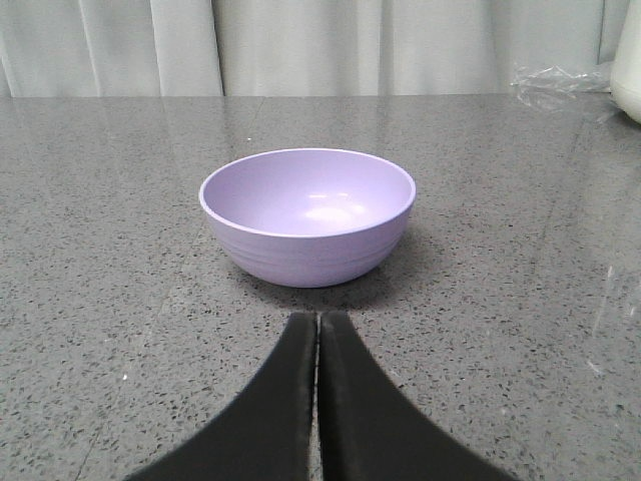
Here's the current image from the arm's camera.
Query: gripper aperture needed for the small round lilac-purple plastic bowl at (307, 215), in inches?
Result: 4.5 inches
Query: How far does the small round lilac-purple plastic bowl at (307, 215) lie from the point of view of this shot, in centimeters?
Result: 36.6 centimeters
